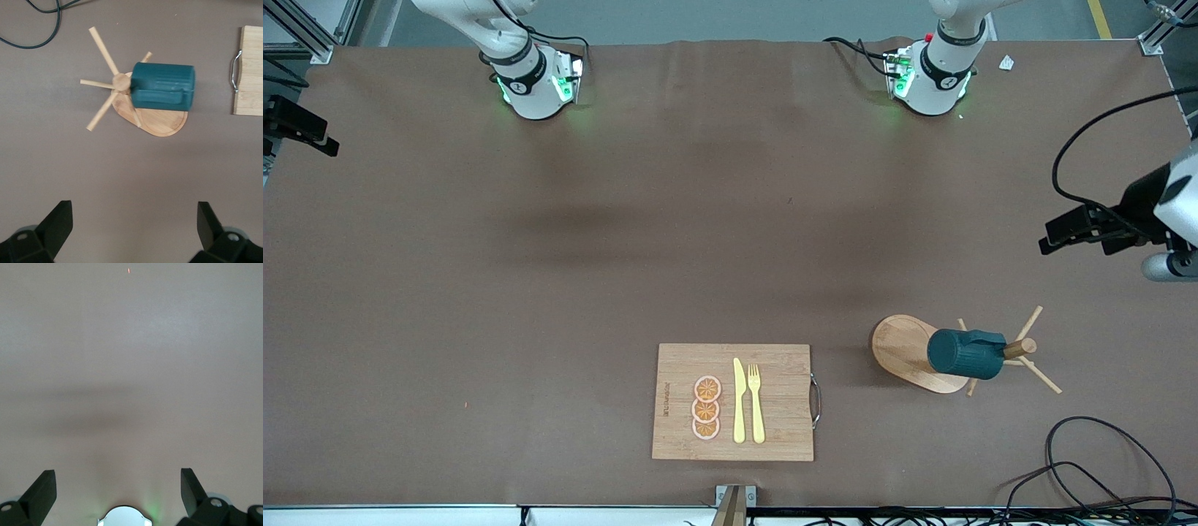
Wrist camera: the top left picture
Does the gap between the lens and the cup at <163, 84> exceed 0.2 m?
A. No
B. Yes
B. Yes
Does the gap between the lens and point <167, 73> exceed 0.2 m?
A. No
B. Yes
B. Yes
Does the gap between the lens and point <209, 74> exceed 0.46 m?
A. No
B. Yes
B. Yes
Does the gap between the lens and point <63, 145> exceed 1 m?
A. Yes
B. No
B. No
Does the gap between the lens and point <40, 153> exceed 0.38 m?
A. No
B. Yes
B. Yes
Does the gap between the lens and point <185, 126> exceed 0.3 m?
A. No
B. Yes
B. Yes
